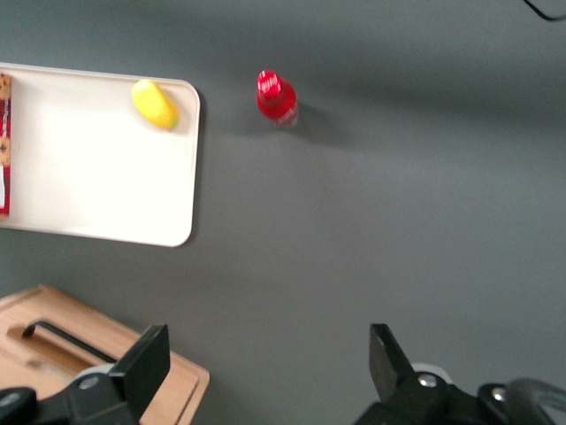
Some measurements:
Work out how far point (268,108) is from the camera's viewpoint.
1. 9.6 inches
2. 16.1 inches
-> 2
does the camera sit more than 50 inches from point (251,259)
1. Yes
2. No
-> 2
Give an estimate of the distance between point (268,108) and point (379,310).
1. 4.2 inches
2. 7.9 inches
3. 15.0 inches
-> 3
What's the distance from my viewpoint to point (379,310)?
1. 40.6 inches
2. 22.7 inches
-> 2
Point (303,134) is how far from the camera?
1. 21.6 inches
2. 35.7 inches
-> 1
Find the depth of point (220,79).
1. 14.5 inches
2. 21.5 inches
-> 2
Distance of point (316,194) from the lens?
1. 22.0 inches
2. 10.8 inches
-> 1
